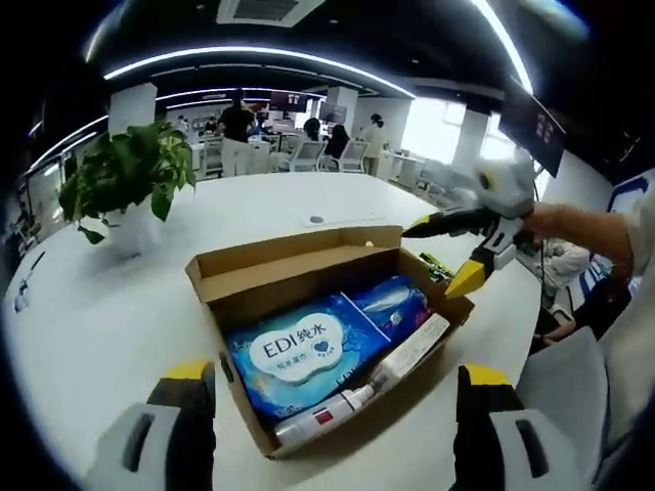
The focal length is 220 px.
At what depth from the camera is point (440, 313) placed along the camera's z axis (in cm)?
29.1

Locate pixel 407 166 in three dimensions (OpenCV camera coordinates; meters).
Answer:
(1.523, -2.157, 4.141)

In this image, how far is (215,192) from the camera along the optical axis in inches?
26.47

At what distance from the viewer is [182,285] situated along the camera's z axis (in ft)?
0.99

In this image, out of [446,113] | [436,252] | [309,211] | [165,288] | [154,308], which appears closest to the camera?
[154,308]

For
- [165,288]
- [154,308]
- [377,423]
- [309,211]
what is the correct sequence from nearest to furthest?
[377,423], [154,308], [165,288], [309,211]

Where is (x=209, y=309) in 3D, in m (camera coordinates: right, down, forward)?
(-0.123, 0.042, 0.178)

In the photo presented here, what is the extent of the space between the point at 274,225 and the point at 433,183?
4301mm

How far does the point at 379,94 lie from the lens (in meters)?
4.38

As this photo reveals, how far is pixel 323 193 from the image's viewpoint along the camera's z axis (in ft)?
2.57

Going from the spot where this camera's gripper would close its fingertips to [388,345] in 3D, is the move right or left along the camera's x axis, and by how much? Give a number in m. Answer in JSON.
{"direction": "right", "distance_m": 0.064}

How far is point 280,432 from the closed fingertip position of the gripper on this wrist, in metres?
0.11

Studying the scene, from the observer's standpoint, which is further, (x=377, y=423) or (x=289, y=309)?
(x=289, y=309)

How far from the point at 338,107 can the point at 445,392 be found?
395.0 cm

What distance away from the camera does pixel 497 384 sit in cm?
6.5

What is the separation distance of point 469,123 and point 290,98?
3.59m

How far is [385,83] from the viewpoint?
3.50 meters

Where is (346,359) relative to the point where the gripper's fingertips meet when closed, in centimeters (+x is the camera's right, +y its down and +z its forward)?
(1.2, 4.9, 9.0)

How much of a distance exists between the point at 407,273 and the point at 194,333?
33.1cm

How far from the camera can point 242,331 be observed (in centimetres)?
22.2

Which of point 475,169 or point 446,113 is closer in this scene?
point 475,169

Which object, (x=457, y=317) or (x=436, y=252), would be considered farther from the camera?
(x=436, y=252)

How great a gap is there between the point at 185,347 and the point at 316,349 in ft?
0.59

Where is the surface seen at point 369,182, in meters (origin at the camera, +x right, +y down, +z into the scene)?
(0.174, -0.447, 1.088)

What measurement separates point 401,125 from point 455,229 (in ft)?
17.87

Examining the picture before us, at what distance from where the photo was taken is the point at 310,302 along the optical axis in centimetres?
27.2

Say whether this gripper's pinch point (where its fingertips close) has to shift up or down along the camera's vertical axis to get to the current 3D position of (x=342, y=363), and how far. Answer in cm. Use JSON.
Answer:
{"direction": "down", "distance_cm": 5.2}
